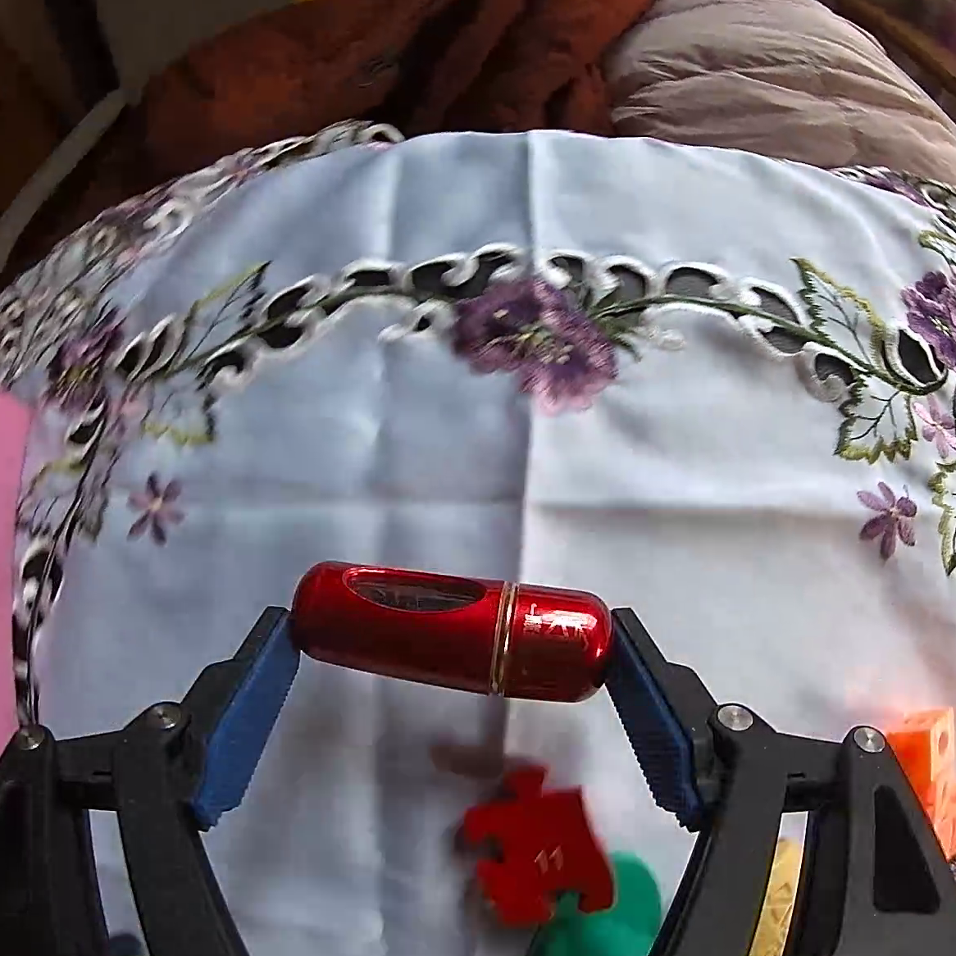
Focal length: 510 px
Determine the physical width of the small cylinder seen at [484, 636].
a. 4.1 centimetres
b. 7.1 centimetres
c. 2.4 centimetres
c
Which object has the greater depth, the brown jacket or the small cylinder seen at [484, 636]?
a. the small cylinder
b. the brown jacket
b
